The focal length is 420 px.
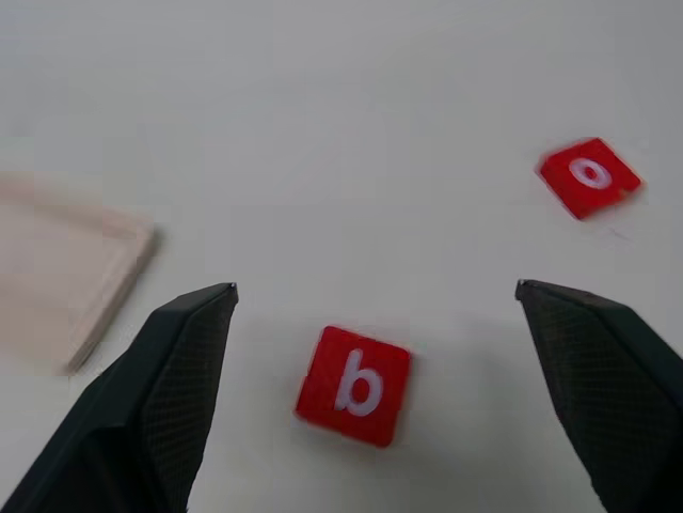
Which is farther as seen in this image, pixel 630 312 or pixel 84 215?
pixel 84 215

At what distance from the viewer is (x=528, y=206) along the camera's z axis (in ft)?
0.553

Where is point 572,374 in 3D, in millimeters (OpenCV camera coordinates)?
(46, 23, 81)

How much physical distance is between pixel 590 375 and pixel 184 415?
0.072m

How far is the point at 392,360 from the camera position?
128 millimetres

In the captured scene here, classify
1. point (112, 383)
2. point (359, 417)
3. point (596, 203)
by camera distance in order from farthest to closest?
point (596, 203)
point (359, 417)
point (112, 383)

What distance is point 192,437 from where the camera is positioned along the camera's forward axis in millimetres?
74

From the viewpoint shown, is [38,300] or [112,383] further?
[38,300]

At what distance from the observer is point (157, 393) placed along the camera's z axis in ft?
0.205

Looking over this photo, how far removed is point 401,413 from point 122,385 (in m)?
0.088

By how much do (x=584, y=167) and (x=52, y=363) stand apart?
0.210 meters

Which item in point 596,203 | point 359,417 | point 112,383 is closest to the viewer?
point 112,383

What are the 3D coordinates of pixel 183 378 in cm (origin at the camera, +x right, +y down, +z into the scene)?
(-2.6, 2.1, 7.1)

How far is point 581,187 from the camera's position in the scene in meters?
0.165

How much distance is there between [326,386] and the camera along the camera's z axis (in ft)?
0.404

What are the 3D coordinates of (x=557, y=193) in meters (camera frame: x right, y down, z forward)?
(0.090, -0.025, 0.170)

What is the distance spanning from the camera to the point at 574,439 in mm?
79

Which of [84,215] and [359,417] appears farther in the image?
[84,215]

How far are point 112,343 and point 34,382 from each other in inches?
1.01

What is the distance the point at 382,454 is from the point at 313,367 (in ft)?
0.105

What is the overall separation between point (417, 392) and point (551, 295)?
0.056m

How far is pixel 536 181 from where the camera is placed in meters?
0.174

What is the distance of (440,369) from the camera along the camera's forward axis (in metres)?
0.132
